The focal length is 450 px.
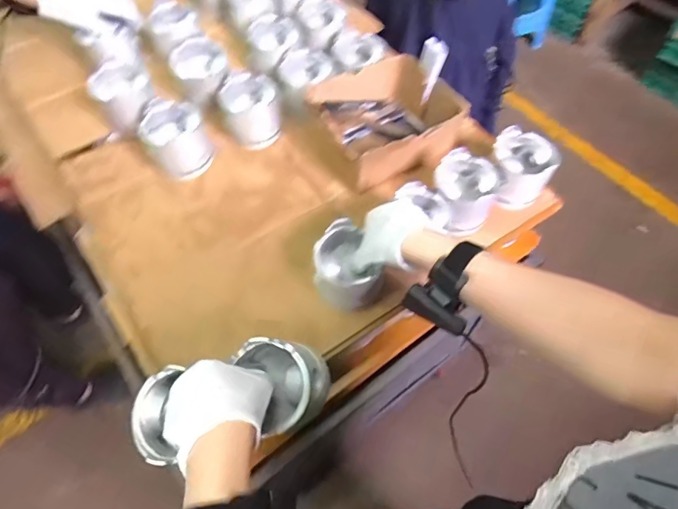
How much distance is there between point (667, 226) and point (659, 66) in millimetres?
714

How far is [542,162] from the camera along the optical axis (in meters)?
0.687

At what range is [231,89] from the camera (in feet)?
2.419

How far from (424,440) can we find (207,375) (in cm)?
87.5

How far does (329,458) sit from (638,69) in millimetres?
2000

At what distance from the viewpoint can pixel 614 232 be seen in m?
1.693

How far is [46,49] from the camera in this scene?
0.783 metres

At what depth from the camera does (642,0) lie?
6.705 ft

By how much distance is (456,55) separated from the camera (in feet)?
3.318

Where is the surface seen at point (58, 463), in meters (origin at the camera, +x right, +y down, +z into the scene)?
(-0.815, 0.608, 1.323)

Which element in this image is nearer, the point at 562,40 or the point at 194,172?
the point at 194,172

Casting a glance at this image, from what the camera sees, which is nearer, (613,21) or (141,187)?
(141,187)

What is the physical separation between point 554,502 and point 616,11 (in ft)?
7.818

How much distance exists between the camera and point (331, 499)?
1.140 m

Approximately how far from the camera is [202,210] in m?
0.704

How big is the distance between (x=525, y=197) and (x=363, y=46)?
38.1 cm

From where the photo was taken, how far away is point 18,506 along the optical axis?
1231 millimetres

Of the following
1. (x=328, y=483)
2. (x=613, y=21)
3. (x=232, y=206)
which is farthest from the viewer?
(x=613, y=21)

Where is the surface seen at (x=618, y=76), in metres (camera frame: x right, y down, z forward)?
(1.399, -0.891, 2.277)

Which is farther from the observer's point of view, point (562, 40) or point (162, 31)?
point (562, 40)

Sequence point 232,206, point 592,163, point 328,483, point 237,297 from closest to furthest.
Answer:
point 237,297
point 232,206
point 328,483
point 592,163

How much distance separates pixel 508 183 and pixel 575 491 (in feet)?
1.559

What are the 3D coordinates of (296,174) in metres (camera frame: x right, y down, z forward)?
(-0.069, -0.129, 0.738)
